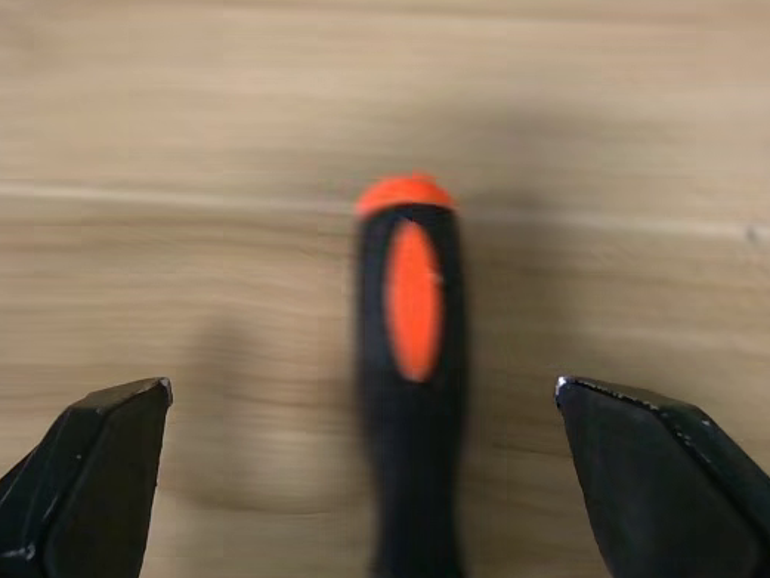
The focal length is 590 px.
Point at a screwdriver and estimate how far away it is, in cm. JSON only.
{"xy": [411, 289], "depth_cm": 11.7}
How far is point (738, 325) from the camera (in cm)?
13.5
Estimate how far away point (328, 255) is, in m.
0.14
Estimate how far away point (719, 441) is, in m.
0.07
